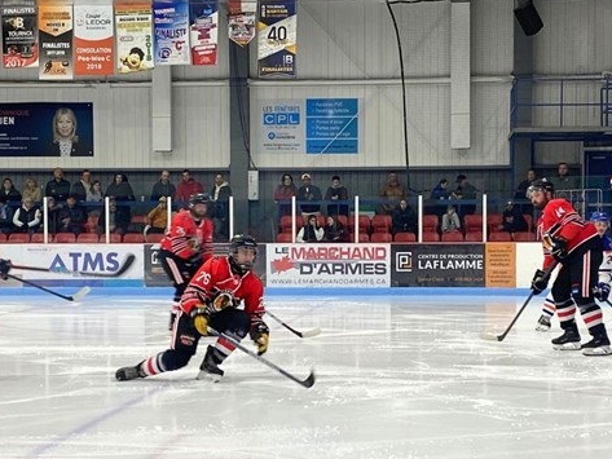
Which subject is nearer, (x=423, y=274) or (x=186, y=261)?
(x=186, y=261)

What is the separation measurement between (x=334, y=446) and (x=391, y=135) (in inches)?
585

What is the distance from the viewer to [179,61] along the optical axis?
1467 cm

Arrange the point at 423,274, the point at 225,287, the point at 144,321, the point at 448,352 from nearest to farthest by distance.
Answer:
the point at 225,287 < the point at 448,352 < the point at 144,321 < the point at 423,274

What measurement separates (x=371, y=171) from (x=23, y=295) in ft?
24.0

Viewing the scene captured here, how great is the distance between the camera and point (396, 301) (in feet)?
41.7

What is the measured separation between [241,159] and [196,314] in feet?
43.8

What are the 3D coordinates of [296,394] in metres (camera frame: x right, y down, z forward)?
(-0.05, 0.93, 5.45)

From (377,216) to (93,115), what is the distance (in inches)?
293

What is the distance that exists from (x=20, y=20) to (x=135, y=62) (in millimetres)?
1942

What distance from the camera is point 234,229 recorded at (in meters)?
14.3

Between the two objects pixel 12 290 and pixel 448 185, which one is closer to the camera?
pixel 12 290

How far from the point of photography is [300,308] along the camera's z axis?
38.4 feet

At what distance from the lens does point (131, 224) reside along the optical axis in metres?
14.9

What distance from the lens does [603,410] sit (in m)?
4.86

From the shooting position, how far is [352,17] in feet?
61.3

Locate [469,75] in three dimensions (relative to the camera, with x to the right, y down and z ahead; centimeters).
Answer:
(308, -291, 1814)

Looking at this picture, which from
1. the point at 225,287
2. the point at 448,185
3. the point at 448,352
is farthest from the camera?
the point at 448,185

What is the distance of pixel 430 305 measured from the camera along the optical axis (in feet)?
39.6

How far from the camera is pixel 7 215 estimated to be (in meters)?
15.2

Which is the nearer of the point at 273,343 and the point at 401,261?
the point at 273,343

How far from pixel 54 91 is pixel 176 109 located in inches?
98.0

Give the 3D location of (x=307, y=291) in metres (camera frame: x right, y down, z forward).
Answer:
(0.02, 0.92, 14.36)
